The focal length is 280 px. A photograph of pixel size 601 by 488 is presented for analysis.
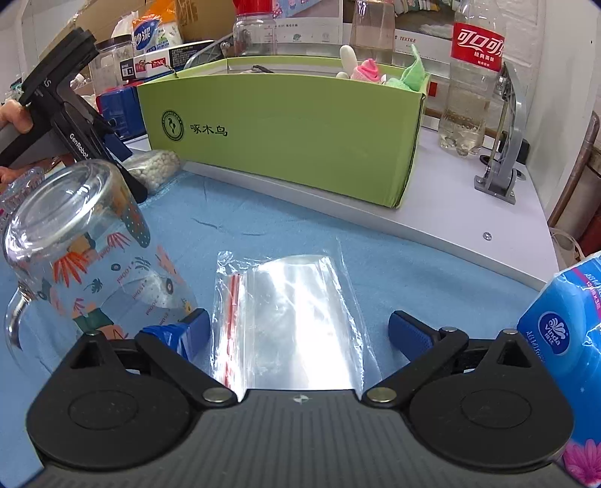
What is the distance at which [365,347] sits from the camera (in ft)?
0.464

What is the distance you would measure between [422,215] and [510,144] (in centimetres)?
11.6

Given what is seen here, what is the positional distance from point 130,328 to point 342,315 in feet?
0.369

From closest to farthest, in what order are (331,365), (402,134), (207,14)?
(331,365) < (402,134) < (207,14)

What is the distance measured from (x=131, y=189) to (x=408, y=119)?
24.5cm

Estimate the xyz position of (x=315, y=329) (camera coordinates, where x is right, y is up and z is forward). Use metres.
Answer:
(0.008, -0.046, 0.150)

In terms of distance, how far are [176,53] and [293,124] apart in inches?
13.71

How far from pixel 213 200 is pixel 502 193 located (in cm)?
27.9

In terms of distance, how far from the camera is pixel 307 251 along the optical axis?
0.633ft

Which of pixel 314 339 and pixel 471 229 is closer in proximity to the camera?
pixel 314 339

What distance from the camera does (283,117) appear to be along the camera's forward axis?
0.614ft

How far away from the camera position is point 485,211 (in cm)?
21.0

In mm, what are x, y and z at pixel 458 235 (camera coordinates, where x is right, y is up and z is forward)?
(119, 7, 188)

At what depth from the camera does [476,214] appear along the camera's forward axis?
206mm

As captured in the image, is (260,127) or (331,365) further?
(260,127)

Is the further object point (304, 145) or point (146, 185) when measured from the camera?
point (146, 185)

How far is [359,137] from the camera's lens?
6.87 inches

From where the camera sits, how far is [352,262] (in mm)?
184

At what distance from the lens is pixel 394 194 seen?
0.637 feet

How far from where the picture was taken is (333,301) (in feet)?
0.537

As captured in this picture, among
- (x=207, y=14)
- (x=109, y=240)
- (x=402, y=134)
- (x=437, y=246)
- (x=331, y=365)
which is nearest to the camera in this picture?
(x=109, y=240)

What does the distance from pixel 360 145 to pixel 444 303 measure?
11.7cm

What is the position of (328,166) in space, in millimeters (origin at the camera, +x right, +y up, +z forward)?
(20, 58, 202)
